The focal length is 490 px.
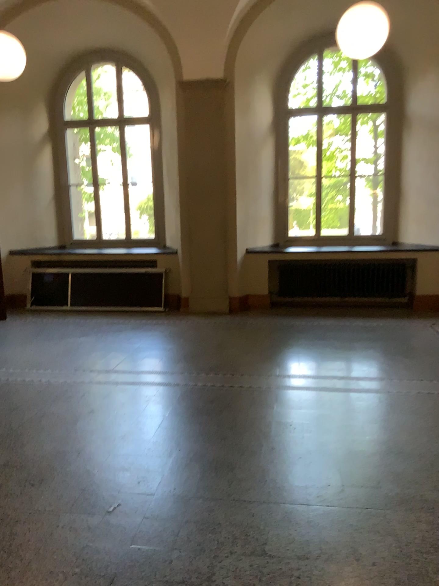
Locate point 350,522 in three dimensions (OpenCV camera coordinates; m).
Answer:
(0.62, 1.11, 2.30)

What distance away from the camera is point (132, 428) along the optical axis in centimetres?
336

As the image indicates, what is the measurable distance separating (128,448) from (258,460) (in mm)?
824

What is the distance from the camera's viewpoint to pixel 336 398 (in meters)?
3.81

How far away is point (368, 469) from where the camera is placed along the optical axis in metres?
2.76

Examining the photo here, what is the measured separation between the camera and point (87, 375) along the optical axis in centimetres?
444

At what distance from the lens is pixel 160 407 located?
3709 millimetres

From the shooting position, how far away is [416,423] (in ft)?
10.9

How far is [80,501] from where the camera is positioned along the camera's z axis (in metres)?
2.51

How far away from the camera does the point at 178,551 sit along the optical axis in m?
2.14

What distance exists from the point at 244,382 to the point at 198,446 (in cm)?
121

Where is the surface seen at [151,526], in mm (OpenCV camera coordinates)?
(-321, 1138, 2309)

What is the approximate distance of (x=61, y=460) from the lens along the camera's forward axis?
293 cm

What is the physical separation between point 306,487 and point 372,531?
1.42 ft

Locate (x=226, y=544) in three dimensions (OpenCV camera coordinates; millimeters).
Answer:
(35, 1155, 2178)
